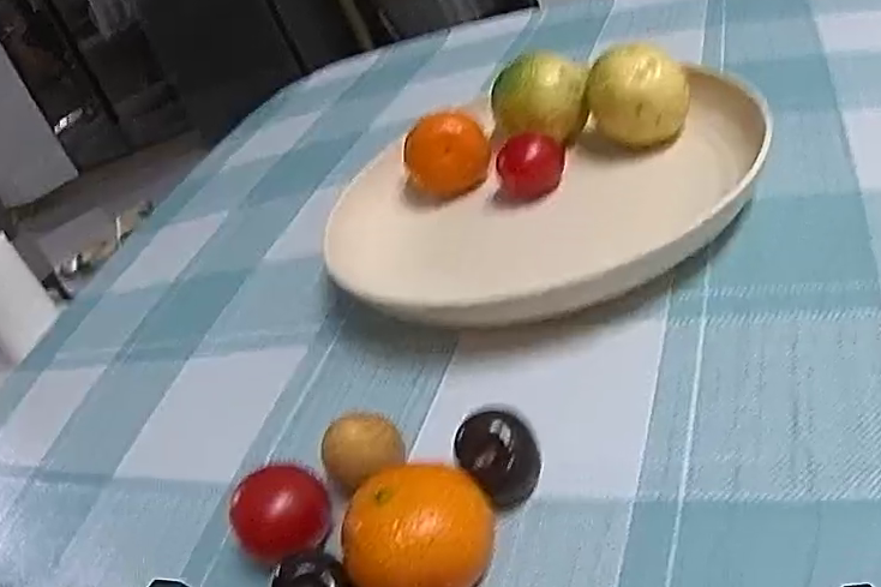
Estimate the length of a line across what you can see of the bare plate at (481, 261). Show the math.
Physical size ≈ 18.5 cm
Edges: (327, 267), (765, 156)
Size in the image = √((765 - 327)² + (267 - 156)²) = 452 px
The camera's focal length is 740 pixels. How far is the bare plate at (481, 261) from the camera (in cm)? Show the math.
Distance = focal length · physical size / size in the image = 740 · 18.5 / 452 = 30.3 cm
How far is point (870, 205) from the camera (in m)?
0.251
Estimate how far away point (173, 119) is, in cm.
262.2
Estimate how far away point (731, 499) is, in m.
0.186
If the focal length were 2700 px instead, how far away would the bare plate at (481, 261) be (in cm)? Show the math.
Distance = focal length · physical size / size in the image = 2700 · 18.5 / 452 = 110.5 cm
